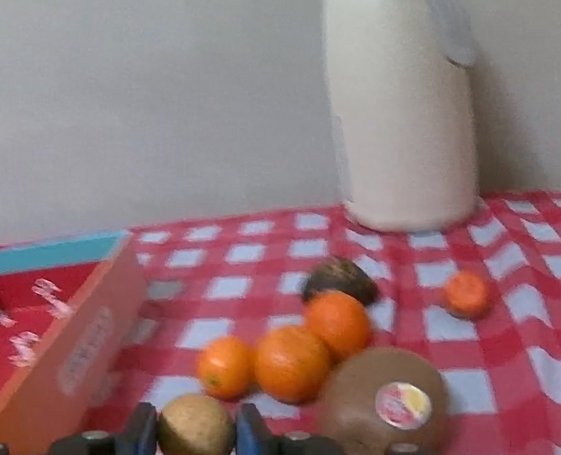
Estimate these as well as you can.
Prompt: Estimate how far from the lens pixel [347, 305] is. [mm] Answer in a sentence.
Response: That's 254 mm.

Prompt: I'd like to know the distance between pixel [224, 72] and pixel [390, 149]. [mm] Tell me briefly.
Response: Around 215 mm, point to point.

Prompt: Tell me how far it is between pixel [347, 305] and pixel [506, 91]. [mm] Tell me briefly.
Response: 347 mm or so.

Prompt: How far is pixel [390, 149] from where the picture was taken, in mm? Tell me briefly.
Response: 379 mm or so.

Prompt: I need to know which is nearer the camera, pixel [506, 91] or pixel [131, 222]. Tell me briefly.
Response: Pixel [506, 91].

